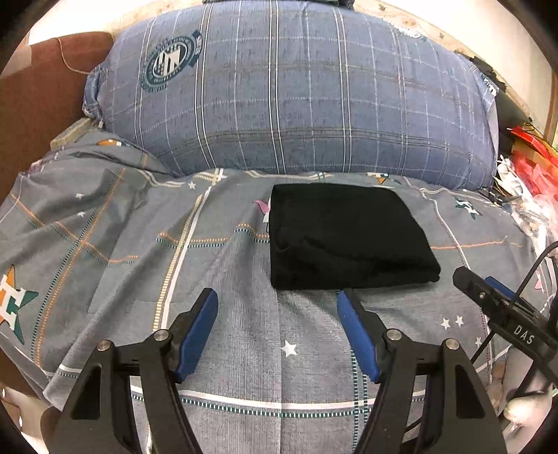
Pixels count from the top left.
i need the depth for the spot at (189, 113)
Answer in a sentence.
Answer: It's about 377 millimeters away.
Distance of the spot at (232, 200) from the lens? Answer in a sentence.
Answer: I'd estimate 357 millimeters.
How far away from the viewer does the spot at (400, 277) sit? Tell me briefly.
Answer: 215 millimeters or so.
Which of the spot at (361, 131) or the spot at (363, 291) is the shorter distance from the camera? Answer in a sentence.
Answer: The spot at (363, 291) is closer to the camera.
